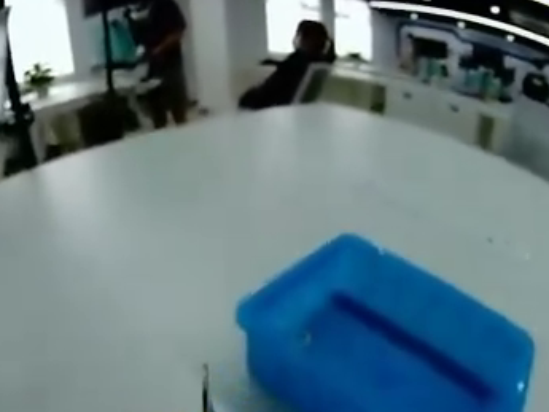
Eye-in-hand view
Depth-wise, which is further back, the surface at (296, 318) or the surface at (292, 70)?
the surface at (292, 70)
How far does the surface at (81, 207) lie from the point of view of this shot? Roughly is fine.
roughly 16 inches
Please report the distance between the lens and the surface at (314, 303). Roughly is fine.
roughly 10 inches
